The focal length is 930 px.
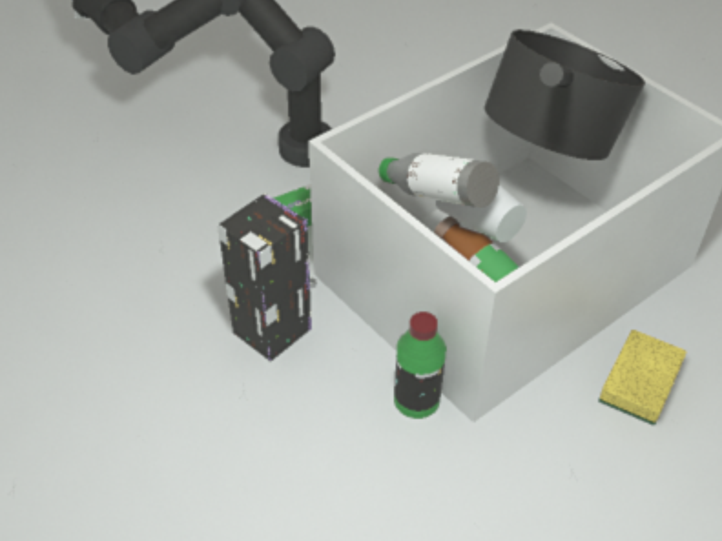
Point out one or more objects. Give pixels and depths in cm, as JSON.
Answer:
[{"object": "pot", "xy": [567, 110], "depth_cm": 106.5}, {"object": "bottle", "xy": [420, 367], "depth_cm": 99.5}, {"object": "sponge", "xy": [642, 376], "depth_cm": 107.5}]

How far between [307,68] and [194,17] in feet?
0.55

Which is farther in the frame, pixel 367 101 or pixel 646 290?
pixel 367 101

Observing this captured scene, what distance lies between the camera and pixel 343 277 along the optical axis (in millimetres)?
1155

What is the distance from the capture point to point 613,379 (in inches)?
42.18

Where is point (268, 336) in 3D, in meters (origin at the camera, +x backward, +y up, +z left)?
(-1.085, -0.077, 0.108)

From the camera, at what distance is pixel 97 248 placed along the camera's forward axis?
4.108ft

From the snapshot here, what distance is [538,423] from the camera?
106.1cm

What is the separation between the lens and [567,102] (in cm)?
106.1

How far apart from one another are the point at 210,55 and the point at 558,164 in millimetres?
620

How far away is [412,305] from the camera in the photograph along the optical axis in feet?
3.43

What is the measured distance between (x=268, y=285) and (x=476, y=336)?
0.776 ft

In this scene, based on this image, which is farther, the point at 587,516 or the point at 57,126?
the point at 57,126

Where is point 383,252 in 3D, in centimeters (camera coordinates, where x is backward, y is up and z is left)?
(-104.3, 2.0, -2.5)

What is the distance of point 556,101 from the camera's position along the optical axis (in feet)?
3.49

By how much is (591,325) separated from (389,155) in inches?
12.69

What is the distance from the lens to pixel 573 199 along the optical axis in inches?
52.11
